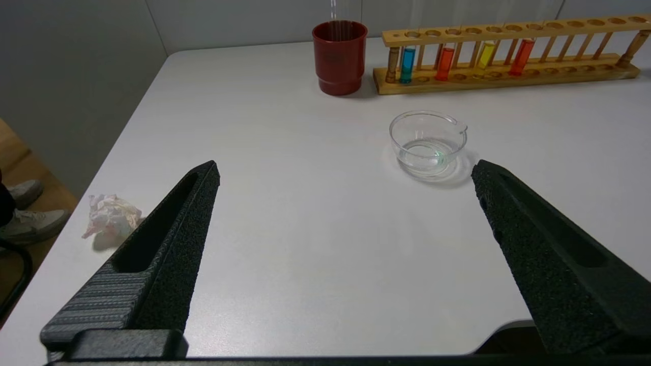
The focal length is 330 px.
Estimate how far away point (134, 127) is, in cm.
48.7
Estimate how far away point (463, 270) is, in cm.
29.9
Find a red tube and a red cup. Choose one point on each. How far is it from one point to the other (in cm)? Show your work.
Red tube: at (525, 49), depth ≈ 47.2 cm
Red cup: at (333, 74), depth ≈ 48.8 cm
Gap in the image plane ≈ 28.1 cm
Depth gap = 48.8 - 47.2 = 1.6 cm
Straight-line distance = √(gap in the image plane² + depth gap²) = √(28.1² + 1.6²) = 28.1 cm
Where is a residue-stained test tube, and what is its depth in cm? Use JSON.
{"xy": [489, 44], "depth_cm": 47.8}
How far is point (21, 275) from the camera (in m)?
1.20
